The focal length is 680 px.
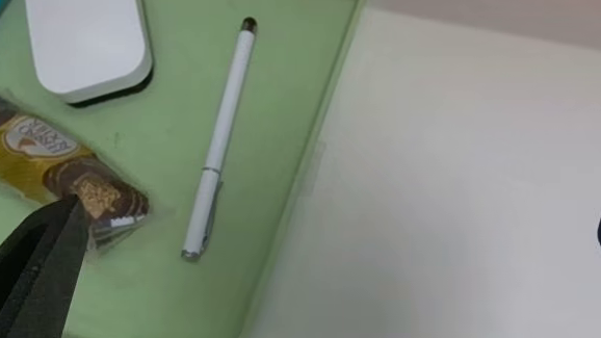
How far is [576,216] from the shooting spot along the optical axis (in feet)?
1.04

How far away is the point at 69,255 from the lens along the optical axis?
108mm

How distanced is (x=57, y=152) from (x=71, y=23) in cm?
7.9

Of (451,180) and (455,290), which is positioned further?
(451,180)

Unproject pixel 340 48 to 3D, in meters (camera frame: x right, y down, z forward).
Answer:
(0.021, -0.063, 0.369)

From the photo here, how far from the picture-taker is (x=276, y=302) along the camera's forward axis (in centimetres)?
31.9

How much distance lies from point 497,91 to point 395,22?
67mm

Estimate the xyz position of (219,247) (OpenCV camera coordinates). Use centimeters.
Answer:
(-4.0, 3.9, 33.3)

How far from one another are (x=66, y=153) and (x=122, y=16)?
0.08 metres

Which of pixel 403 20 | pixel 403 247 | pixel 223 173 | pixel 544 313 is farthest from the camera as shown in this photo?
pixel 403 20

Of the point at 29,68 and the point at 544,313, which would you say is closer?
the point at 544,313

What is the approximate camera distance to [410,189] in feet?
1.10

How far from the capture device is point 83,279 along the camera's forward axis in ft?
1.10

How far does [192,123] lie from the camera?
364 mm

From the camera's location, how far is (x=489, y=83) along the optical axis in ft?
1.16

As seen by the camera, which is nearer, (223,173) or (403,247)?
(403,247)

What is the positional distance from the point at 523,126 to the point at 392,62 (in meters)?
0.07

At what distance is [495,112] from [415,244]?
0.08m

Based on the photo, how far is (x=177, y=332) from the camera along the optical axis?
31.7cm

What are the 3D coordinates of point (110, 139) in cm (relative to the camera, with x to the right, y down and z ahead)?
(-10.3, -1.5, 36.7)

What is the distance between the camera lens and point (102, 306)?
32.8cm

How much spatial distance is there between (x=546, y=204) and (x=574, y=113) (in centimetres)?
5.1

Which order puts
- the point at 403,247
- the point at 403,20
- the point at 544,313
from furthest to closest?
the point at 403,20
the point at 403,247
the point at 544,313
